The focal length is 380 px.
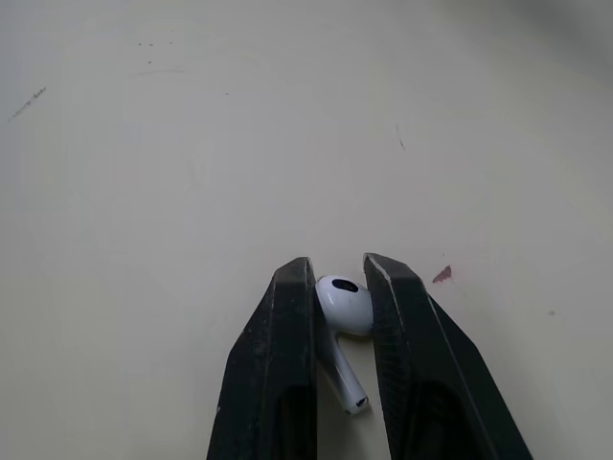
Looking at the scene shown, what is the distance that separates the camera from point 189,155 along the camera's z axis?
0.128m

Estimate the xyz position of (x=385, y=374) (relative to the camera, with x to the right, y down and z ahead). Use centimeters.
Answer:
(1.6, 3.0, 7.6)

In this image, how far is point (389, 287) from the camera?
77mm

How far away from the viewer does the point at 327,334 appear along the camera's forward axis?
8.9cm

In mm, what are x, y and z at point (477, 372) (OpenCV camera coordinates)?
(29, 24, 63)

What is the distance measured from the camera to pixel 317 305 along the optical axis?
0.089m

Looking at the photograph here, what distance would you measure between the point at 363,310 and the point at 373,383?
1.8 cm

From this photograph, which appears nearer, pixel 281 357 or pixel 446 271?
pixel 281 357

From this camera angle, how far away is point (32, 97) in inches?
5.53

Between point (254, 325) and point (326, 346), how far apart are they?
0.95 inches

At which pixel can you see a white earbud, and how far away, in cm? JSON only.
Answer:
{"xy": [343, 304], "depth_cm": 8.7}

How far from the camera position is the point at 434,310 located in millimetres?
72

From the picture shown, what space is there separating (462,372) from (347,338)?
35 millimetres

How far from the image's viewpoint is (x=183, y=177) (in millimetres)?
123

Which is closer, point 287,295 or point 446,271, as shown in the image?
point 287,295

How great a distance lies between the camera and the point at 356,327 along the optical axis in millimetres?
88

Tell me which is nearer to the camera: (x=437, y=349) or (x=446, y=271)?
(x=437, y=349)
